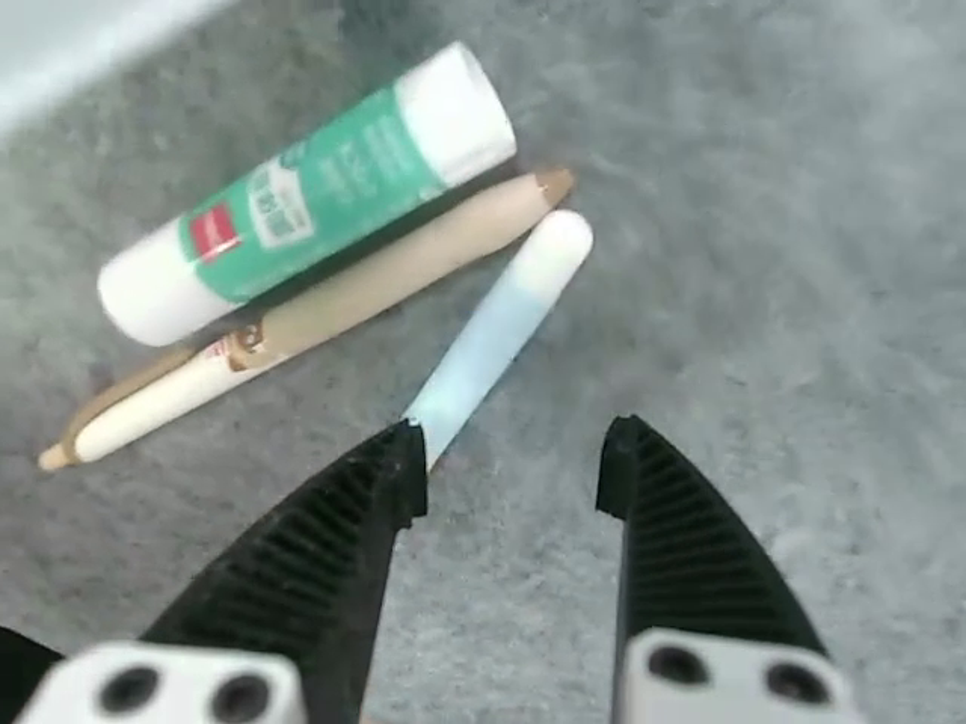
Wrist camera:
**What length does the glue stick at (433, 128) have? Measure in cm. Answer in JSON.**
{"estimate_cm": 8}

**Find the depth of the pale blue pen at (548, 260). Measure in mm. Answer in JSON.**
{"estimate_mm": 125}

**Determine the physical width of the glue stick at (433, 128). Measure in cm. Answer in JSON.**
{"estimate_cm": 2}

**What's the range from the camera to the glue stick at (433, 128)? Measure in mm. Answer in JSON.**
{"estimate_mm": 106}

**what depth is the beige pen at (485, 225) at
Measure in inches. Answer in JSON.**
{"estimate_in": 5}

